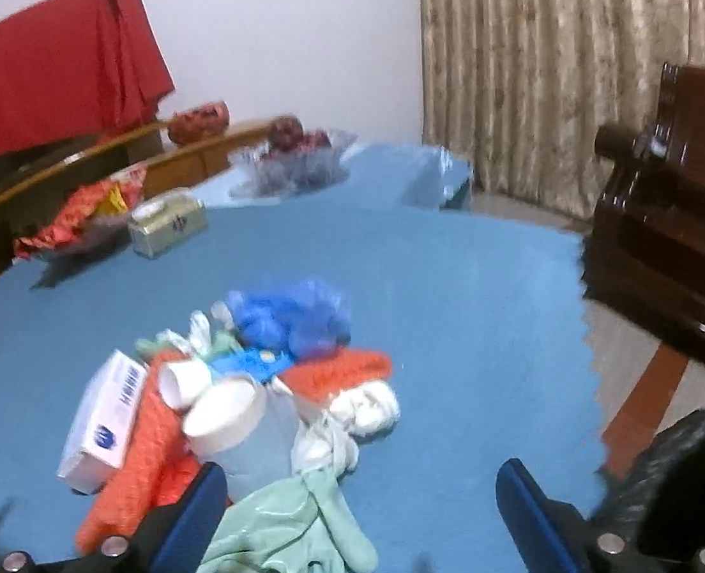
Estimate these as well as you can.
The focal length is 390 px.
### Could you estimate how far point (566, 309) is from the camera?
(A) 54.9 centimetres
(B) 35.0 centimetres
B

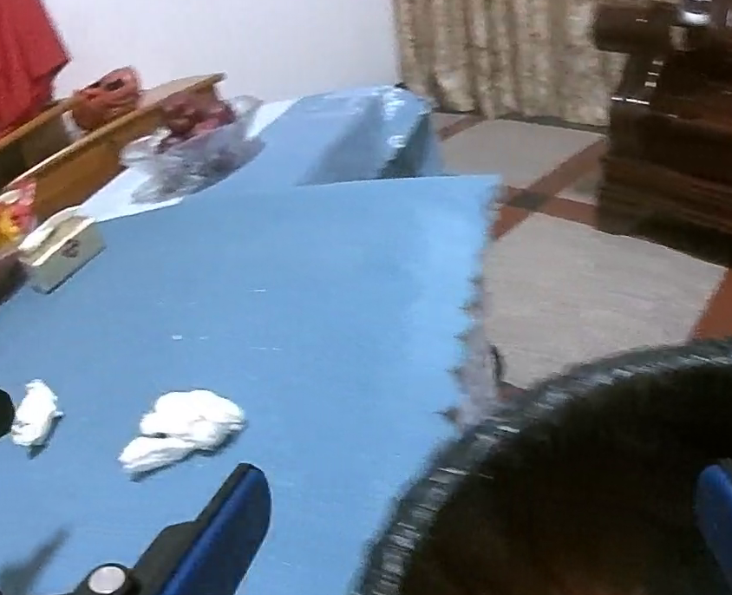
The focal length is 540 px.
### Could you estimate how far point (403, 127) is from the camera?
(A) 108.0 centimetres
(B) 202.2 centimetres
A

